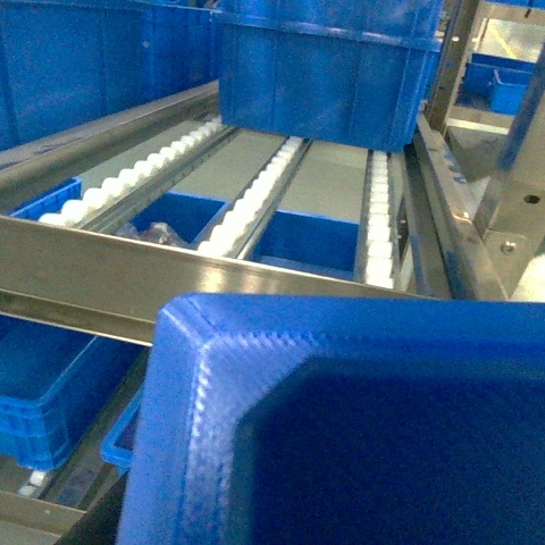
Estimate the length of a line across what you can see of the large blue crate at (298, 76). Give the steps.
Physical size ≈ 33.2 cm
Endpoints: (220, 76), (430, 76)
Size in the image = 430 - 220 = 210 px
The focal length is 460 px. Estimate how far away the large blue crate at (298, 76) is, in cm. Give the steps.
Depth = focal length × physical size / size in the image = 460 × 33.2 / 210 = 72.7 cm
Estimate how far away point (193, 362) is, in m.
0.061
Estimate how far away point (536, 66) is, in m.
0.365
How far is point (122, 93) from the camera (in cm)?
72.5
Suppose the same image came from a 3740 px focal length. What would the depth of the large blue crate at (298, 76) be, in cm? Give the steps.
Depth = focal length × physical size / size in the image = 3740 × 33.2 / 210 = 591.3 cm
